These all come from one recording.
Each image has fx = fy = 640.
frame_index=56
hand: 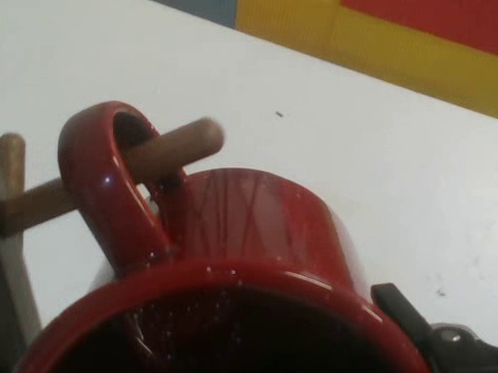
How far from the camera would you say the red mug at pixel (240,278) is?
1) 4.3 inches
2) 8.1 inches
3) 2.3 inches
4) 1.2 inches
1) 4.3 inches
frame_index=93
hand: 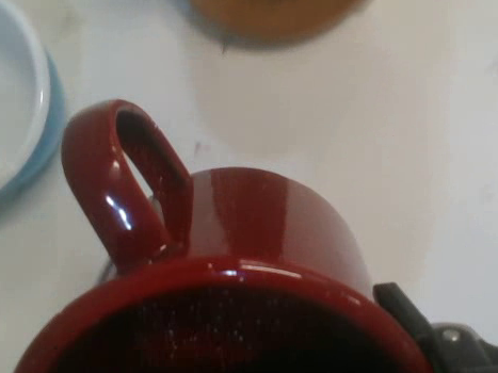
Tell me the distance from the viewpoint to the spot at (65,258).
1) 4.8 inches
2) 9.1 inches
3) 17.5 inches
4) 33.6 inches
3) 17.5 inches
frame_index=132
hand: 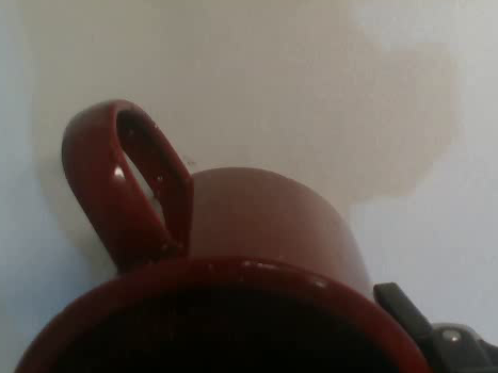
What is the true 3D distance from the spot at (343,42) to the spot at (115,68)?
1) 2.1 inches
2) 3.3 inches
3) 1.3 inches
2) 3.3 inches
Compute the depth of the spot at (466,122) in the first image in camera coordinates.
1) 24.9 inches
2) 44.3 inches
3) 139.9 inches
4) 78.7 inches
1) 24.9 inches
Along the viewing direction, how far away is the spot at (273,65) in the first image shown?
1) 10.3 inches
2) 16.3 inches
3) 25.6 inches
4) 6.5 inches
3) 25.6 inches
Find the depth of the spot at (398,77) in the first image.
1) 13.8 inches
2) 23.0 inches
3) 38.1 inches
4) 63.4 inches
3) 38.1 inches
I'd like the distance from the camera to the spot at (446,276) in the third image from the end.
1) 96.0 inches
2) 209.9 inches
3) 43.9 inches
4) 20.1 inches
4) 20.1 inches
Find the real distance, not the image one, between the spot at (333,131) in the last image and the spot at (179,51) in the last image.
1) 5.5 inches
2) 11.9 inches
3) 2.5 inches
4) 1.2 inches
3) 2.5 inches
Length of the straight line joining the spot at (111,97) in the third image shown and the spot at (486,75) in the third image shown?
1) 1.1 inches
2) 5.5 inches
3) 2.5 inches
2) 5.5 inches
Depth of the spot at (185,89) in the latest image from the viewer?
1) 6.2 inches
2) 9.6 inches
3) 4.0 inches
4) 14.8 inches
2) 9.6 inches
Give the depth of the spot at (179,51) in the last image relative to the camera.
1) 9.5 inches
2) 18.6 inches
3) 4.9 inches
1) 9.5 inches
